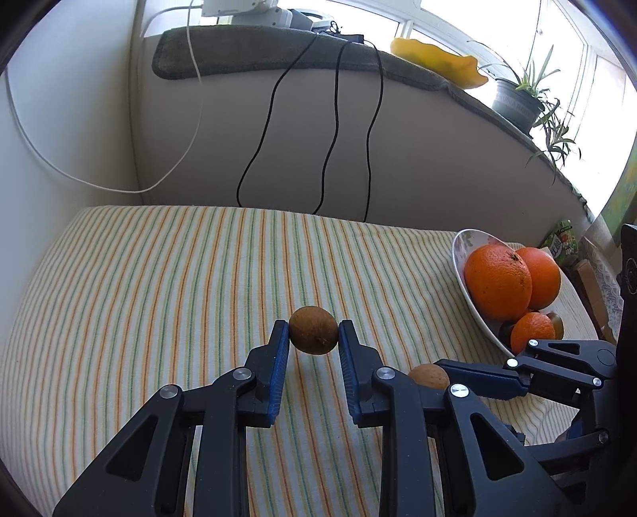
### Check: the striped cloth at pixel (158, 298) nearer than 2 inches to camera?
nope

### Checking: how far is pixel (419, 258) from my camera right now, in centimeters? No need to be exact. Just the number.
23

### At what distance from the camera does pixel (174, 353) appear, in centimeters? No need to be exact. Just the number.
12

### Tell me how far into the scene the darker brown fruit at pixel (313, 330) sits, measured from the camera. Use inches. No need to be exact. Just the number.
5

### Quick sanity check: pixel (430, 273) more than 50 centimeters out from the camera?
nope

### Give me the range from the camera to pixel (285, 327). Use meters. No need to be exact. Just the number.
0.12

